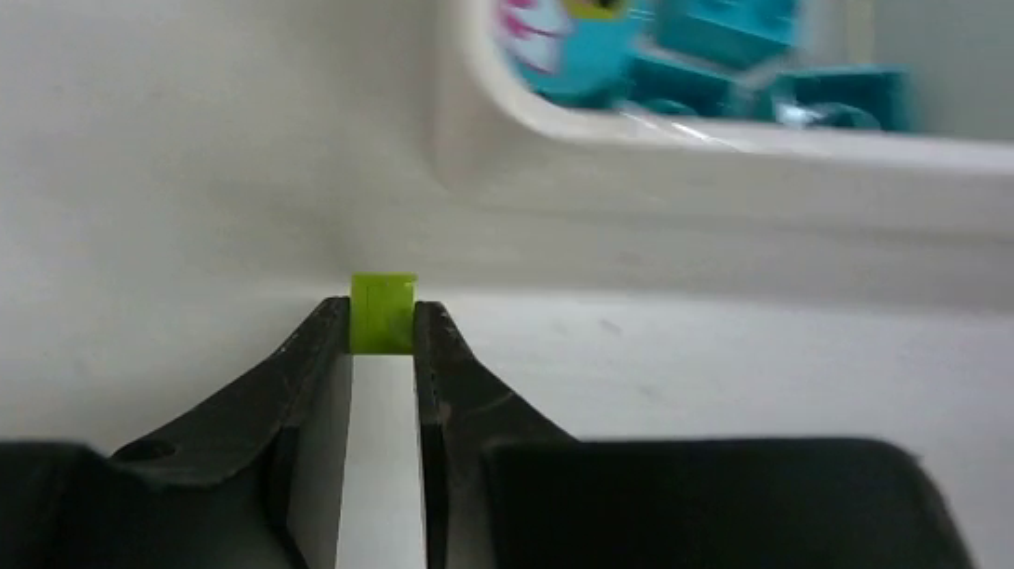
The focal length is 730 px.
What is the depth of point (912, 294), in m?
0.222
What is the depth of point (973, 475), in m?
0.217
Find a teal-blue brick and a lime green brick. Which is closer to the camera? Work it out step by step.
Teal-blue brick: at (730, 4), depth ≈ 19.3 cm
Lime green brick: at (384, 296), depth ≈ 14.2 cm
Compare the depths: 14.2 < 19.3
Closer: lime green brick
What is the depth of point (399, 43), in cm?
20.3
